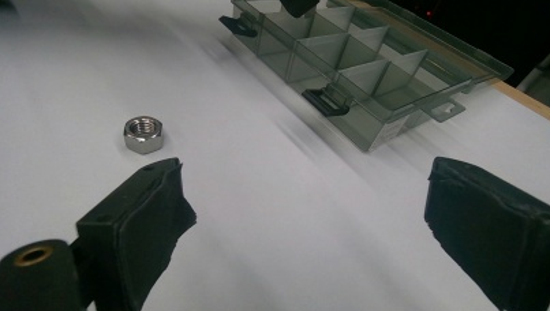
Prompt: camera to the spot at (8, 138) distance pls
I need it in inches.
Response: 6.6

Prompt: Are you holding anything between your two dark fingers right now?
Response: No, nothing.

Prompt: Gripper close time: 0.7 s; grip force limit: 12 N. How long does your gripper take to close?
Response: Your gripper takes 0.7 s to close.

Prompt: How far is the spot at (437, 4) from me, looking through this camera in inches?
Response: 66.1

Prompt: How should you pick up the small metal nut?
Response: Grip it across opposite flat sides.

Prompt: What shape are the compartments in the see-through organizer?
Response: Roughly rectangular.

